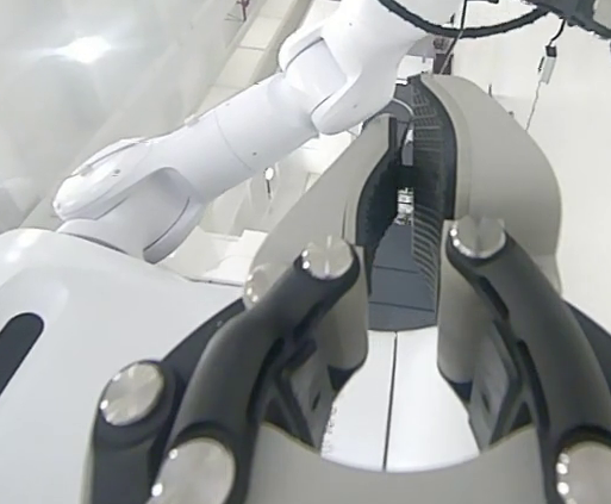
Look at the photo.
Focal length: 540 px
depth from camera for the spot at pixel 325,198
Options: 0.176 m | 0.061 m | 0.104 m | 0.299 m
0.104 m
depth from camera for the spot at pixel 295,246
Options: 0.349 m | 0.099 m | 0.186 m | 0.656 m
0.099 m
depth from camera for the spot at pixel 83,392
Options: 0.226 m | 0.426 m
0.426 m
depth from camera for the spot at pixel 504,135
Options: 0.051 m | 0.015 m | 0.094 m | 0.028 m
0.094 m
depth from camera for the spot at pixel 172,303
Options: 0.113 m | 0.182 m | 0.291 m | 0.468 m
0.468 m
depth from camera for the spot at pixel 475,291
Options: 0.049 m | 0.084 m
0.084 m
